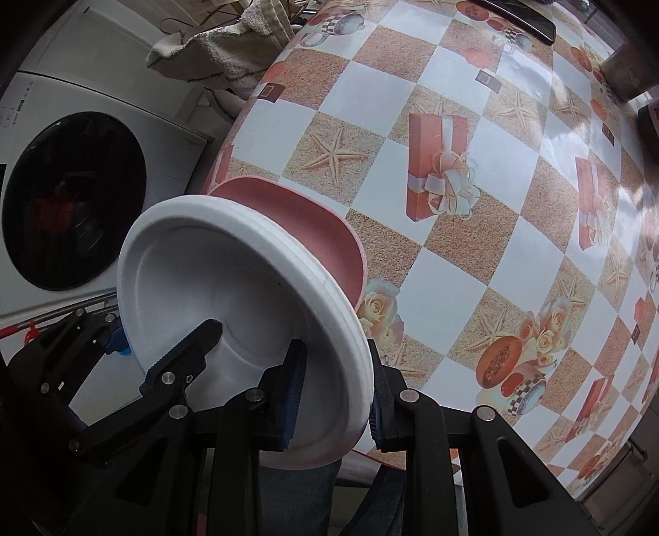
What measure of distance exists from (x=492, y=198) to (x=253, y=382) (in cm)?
18.5

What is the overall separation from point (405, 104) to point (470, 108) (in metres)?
0.046

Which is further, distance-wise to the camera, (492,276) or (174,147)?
(174,147)

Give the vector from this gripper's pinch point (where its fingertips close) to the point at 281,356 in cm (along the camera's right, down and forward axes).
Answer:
(-2.9, 0.4, 0.1)

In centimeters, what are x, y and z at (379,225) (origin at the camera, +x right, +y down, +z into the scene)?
(2.8, -3.3, 14.9)

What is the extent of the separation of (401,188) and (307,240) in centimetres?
6.7

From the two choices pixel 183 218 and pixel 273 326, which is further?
pixel 273 326

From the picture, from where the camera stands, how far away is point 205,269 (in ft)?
0.384

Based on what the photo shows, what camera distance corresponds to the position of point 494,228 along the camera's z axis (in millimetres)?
135

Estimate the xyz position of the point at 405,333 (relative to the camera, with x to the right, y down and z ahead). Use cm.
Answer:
(4.6, 3.3, 15.5)

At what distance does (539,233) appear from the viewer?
0.418 ft

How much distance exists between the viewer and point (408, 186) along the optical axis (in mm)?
142

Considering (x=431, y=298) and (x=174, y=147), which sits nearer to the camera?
(x=431, y=298)

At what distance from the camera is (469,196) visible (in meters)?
0.135

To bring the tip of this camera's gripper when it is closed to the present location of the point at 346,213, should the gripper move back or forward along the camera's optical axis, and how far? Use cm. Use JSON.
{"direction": "forward", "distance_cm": 2.2}

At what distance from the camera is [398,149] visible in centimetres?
13.9

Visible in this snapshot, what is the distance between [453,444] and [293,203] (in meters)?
0.151

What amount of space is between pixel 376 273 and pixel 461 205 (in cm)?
6.9

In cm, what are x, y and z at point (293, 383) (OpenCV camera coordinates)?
(-1.5, 3.8, 8.9)

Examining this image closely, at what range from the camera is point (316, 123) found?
0.473 ft

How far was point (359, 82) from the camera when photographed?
134mm

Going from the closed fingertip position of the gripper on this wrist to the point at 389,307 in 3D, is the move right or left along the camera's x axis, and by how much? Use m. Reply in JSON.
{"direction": "right", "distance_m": 0.034}

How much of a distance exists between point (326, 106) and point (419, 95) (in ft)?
0.208

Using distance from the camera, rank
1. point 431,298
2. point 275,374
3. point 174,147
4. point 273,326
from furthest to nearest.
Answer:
point 174,147
point 431,298
point 273,326
point 275,374

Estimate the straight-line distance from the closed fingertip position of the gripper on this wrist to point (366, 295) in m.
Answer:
0.043

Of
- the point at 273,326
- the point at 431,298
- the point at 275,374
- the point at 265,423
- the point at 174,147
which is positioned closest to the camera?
the point at 265,423

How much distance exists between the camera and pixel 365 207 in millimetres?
149
